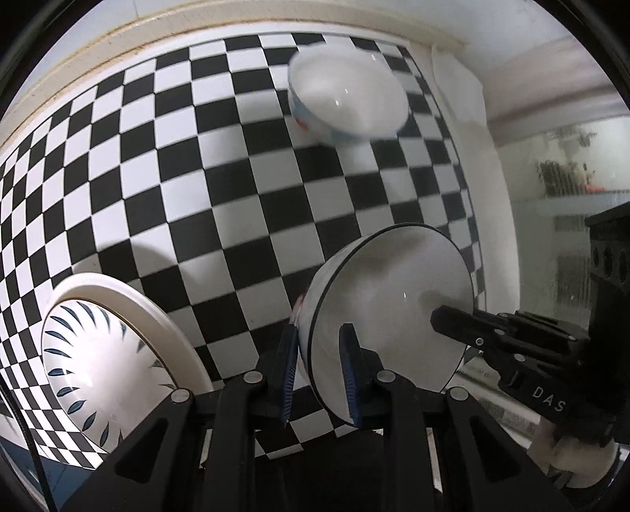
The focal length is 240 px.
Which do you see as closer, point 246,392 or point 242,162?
point 246,392

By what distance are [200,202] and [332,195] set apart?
0.13 metres

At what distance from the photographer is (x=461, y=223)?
28.5cm

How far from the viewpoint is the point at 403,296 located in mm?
155

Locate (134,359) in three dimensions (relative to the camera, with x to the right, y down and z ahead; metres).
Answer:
(-0.157, 0.080, 0.153)

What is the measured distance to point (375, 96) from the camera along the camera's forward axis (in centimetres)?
19.4

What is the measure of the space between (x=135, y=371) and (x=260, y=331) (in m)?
0.13

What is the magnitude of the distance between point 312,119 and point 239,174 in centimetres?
8.4

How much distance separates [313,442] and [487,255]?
1.183ft

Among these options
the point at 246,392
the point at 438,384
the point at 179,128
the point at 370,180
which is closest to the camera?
the point at 246,392

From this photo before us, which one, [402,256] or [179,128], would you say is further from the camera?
[179,128]

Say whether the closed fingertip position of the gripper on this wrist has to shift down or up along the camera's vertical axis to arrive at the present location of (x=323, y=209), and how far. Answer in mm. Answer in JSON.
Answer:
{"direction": "up", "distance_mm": 90}

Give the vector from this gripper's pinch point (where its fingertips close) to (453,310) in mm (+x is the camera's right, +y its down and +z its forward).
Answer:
(89, -7, 7)

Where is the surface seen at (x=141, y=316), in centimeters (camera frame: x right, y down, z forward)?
(-12.6, 3.6, 13.9)

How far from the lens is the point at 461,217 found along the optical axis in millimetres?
285

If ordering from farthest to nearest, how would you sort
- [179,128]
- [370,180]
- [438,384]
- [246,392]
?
[370,180]
[179,128]
[438,384]
[246,392]

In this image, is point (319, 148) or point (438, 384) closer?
point (438, 384)

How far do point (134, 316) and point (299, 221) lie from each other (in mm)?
164

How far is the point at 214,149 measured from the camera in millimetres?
194

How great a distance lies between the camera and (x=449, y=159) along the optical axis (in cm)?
27.8

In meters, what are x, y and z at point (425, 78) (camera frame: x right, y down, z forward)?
(0.173, -0.300, 0.266)

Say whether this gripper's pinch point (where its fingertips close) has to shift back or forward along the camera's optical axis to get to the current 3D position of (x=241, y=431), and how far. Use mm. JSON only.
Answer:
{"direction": "back", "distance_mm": 78}

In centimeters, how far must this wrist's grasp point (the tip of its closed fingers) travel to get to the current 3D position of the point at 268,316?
9.7

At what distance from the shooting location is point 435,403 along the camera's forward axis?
0.206 ft

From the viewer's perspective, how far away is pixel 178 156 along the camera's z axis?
0.18 meters

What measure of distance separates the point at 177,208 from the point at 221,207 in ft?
0.14

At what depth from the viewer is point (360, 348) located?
0.10 meters
